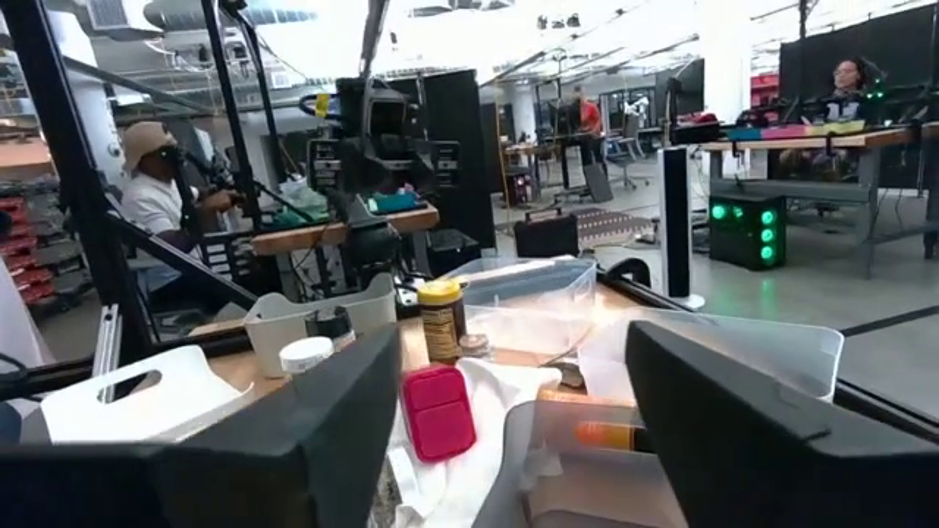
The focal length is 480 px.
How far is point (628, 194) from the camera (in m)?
5.12
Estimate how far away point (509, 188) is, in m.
5.19
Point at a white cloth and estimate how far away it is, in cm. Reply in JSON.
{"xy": [445, 486], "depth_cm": 33.5}
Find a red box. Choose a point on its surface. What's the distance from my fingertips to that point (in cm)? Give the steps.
Where the fingertips would meet: at (515, 345), depth ≈ 10.9 cm
Red box: at (437, 412), depth ≈ 35.9 cm
Ahead = object depth − fingertip depth = 35.9 − 10.9 = 25.0 cm
Right of the fingertips ≈ -3.4 cm
Down from the fingertips ≈ 9.4 cm
Total distance = √(ahead² + right² + down²) = √(25.0² + (-3.4)² + 9.4²) = 26.9 cm
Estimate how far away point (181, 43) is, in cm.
450.8
